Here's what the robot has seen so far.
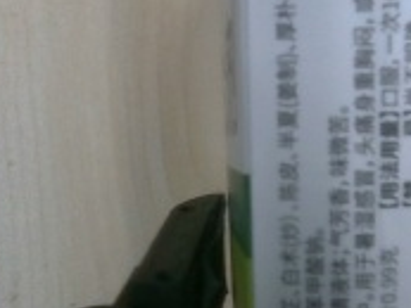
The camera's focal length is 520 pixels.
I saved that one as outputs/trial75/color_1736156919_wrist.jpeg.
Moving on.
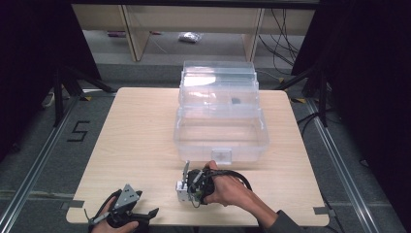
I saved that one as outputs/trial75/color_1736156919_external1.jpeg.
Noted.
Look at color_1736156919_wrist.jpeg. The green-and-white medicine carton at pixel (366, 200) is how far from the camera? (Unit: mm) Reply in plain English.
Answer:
The camera sees the green-and-white medicine carton at pixel (366, 200) at a depth of 69 millimeters.
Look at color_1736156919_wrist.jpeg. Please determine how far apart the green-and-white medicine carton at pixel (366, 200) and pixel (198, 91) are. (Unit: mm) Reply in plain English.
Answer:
The 3D distance between the green-and-white medicine carton at pixel (366, 200) and pixel (198, 91) comes to 84 millimeters.
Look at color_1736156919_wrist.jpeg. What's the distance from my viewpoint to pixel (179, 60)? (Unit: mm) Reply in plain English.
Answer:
Pixel (179, 60) appears at a camera distance of 146 millimeters.
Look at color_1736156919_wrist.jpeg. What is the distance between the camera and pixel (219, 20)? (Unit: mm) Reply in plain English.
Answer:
The camera depth at pixel (219, 20) is 145 millimeters.
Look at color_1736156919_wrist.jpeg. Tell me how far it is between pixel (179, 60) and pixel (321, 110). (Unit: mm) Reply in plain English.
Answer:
The distance separating pixel (179, 60) and pixel (321, 110) is roughly 83 millimeters.
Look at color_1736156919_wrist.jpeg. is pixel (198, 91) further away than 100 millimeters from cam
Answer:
yes
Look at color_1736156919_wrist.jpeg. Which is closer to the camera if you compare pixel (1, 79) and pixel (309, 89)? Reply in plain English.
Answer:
Measured from the camera, the closer of pixel (1, 79) and pixel (309, 89) is pixel (309, 89).
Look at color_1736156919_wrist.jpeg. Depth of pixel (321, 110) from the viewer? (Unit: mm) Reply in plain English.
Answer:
In camera coordinates, pixel (321, 110) has a depth of 69 millimeters.
